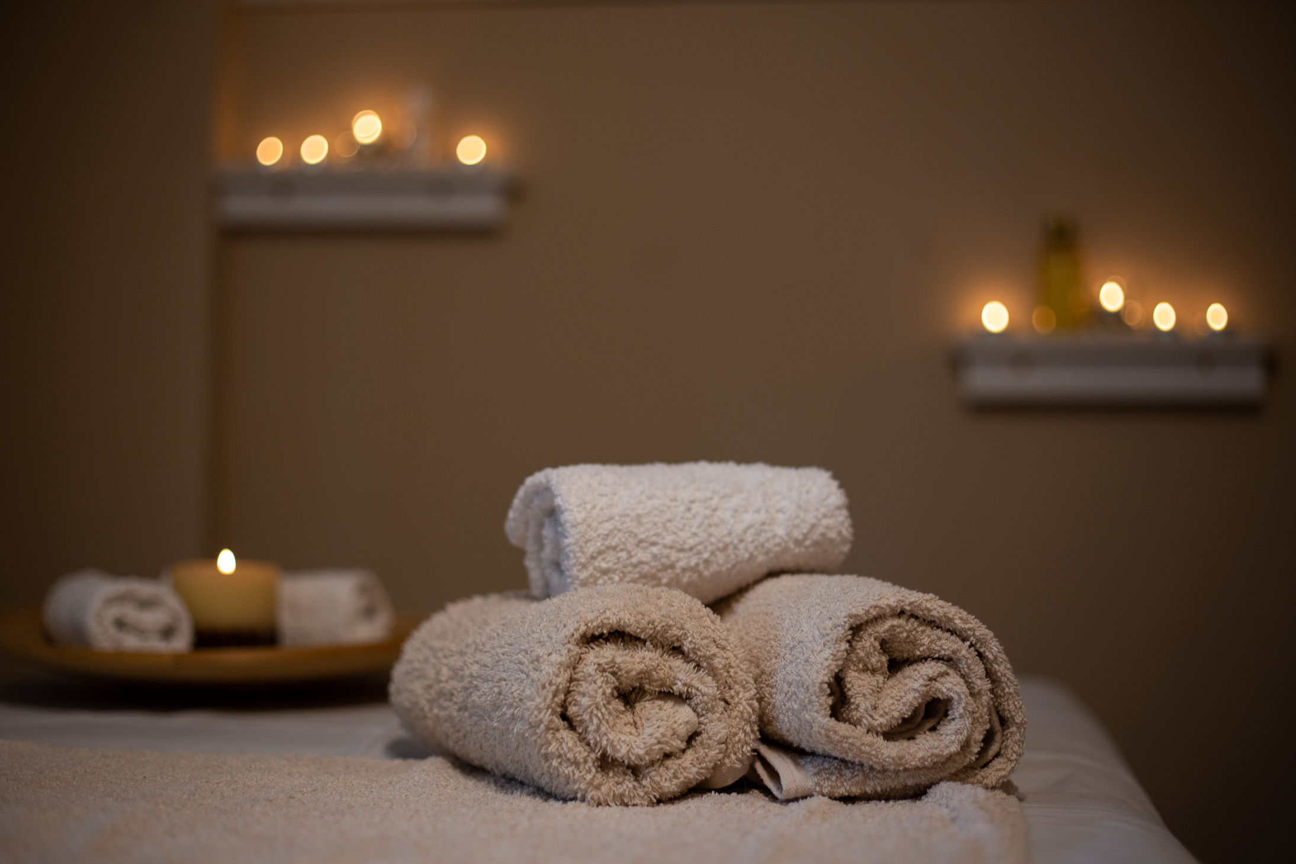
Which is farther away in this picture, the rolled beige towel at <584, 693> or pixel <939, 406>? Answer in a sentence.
Given the rolled beige towel at <584, 693> and pixel <939, 406>, the farther one from the lens is pixel <939, 406>.
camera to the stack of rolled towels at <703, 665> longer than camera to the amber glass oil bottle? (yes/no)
no
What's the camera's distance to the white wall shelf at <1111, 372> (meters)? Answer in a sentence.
The z-distance from the camera to the white wall shelf at <1111, 372> is 1.91 m.
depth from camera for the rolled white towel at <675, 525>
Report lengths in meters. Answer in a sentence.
The distance from the camera to the rolled white towel at <675, 525> comes out to 0.91 m.
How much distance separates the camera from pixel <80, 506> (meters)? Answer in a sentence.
Looking through the camera, pixel <80, 506> is about 2.00 m away.
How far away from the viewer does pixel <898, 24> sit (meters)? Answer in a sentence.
From the viewpoint of this photo, pixel <898, 24> is 2.01 m away.
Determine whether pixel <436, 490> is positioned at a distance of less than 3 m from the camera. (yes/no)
yes
